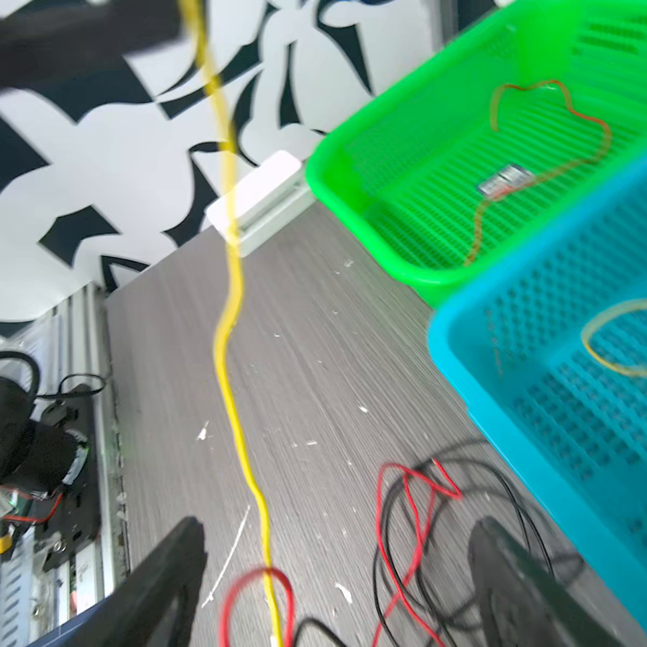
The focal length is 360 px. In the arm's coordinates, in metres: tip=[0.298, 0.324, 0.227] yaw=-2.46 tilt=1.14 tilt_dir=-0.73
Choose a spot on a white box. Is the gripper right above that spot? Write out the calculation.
White box: at (256, 197)
Going straight down, the gripper lands at: (440, 588)
Error right in the picture ≈ -0.170 m
Error up in the picture ≈ 0.395 m
Picture right, in the arm's axes = (cos(yaw), sin(yaw)) = (cos(-2.46), sin(-2.46)) = (-0.777, -0.630)
Picture up, in the arm's axes = (-sin(yaw), cos(yaw)) = (0.630, -0.777)
Move = error right · picture right + error up · picture up = -0.170 · (-0.777, -0.630) + 0.395 · (0.630, -0.777) = (0.381, -0.200) m
Goal = tip + move = (0.298, 0.324) + (0.381, -0.200) = (0.679, 0.124) m
Distance to move = √(0.381² + (-0.200)²) = 0.430 m
Lined up (within 0.02 m)? 0.430 ≥ 0.02, so no
